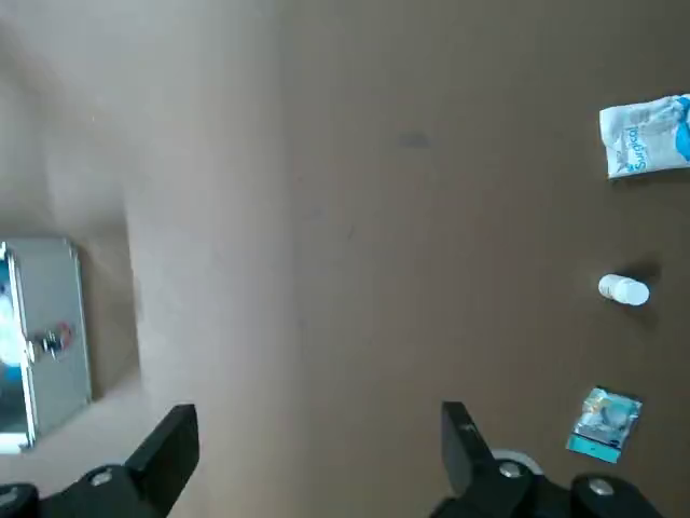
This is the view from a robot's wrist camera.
A grasp on the white bottle at pixel (x=623, y=289) requires a jaw opening of about 34 mm.
